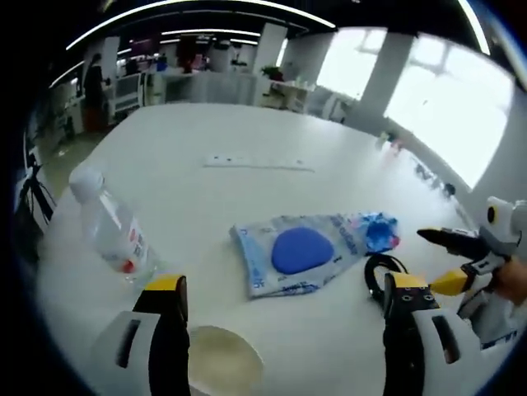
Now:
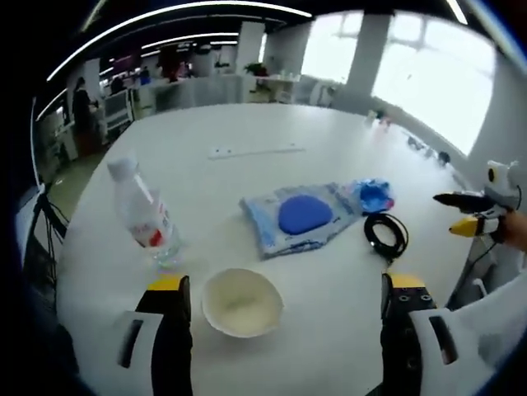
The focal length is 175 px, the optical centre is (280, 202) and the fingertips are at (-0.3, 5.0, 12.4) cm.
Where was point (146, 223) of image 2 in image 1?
[114, 252]
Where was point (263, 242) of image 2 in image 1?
[251, 280]
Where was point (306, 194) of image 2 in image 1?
[308, 226]
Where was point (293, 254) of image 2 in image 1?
[284, 297]
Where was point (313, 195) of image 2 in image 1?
[315, 228]
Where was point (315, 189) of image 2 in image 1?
[318, 220]
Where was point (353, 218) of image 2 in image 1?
[355, 258]
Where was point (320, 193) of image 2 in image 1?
[323, 226]
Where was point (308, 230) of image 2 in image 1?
[304, 270]
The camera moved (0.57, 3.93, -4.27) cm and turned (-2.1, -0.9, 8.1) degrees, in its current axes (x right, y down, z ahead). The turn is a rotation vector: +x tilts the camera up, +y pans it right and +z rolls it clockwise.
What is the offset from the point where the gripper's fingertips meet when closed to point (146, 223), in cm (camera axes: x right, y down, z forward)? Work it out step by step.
Same point in image 1: (114, 252)
Lens distortion: too large to triangulate
Estimated depth ≈ 14.4 cm
Right of the camera ≈ -14.1 cm
Down from the camera ≈ 2.1 cm
Offset = (right, down, depth) - fingertips = (-14.1, 2.1, 14.4) - (-0.3, 5.0, 12.4) = (-13.8, -2.9, 2.0) cm
Between the fingers? no
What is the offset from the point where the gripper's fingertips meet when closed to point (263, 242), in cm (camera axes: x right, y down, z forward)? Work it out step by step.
Same point in image 1: (251, 280)
Lens distortion: too large to triangulate
Estimated depth ≈ 25.7 cm
Right of the camera = (x - centre x) × depth / focal length = (263 - 280) × 25.7 / 175 = -2.5 cm
Down from the camera = (y - centre y) × depth / focal length = (242 - 202) × 25.7 / 175 = 5.9 cm
Offset = (right, down, depth) - fingertips = (-2.5, 5.9, 25.7) - (-0.3, 5.0, 12.4) = (-2.2, 0.9, 13.3) cm
Between the fingers? no
